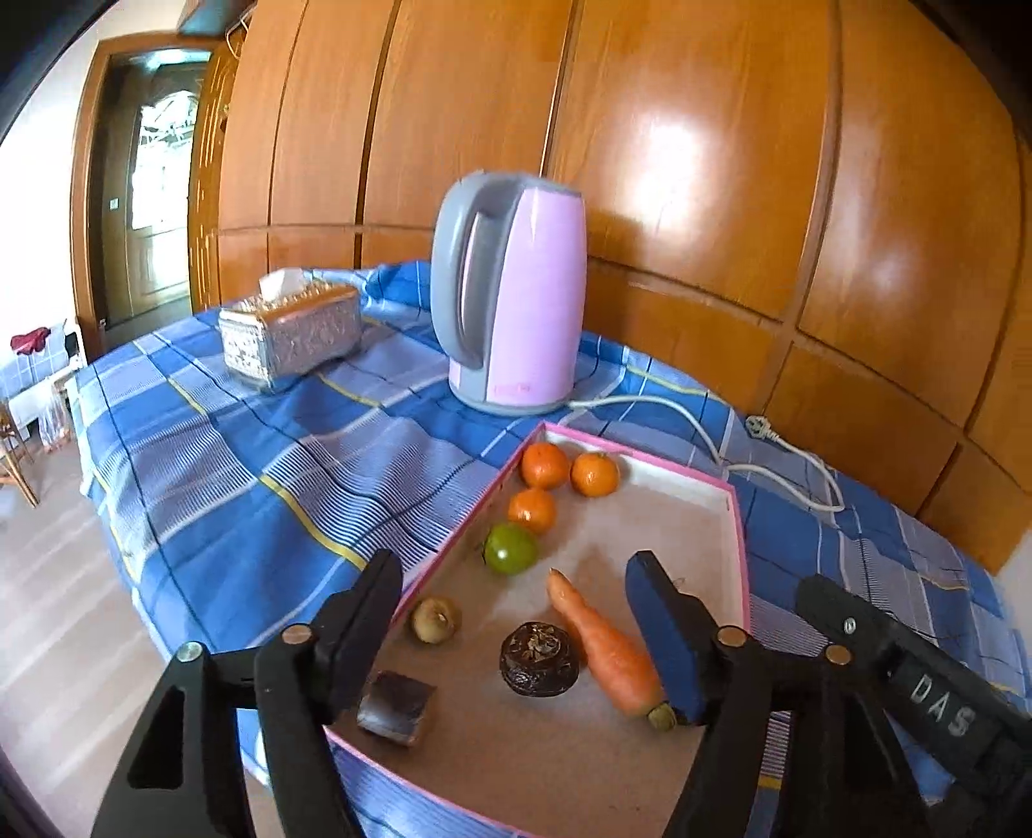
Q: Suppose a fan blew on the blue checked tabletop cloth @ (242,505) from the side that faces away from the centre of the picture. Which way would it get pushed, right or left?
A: right
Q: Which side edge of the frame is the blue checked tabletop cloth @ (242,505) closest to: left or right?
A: left
